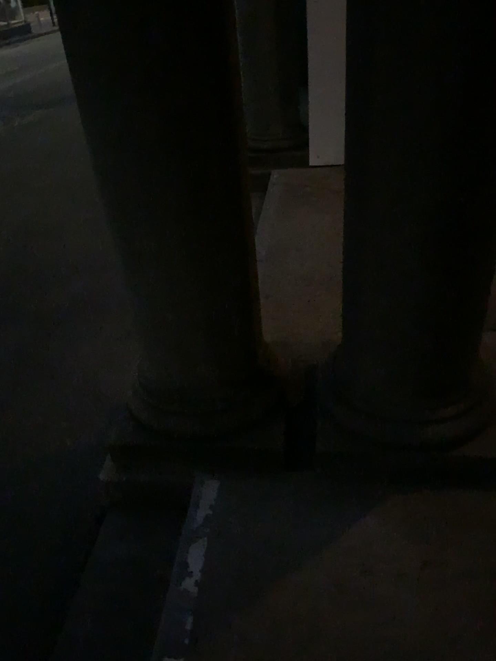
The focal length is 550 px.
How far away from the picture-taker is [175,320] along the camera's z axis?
61.6 inches

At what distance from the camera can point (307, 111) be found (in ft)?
13.4

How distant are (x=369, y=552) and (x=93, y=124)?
132 cm

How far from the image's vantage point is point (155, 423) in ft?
5.84

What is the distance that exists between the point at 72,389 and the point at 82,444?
383mm

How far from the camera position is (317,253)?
2.94 metres

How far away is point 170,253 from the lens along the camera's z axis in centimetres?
145

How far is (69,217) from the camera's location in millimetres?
4430

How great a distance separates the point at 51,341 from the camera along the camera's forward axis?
2.89 metres

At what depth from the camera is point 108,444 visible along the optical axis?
1.92 m

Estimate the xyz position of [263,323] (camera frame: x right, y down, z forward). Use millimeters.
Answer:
(74, -3, 2432)

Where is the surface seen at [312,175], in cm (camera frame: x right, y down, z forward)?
(47, -105, 388)

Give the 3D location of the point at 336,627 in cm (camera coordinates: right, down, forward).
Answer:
(22, 74, 134)

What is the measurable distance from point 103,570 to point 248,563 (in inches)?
19.9

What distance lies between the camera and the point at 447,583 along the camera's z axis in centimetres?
139

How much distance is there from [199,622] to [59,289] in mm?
2453
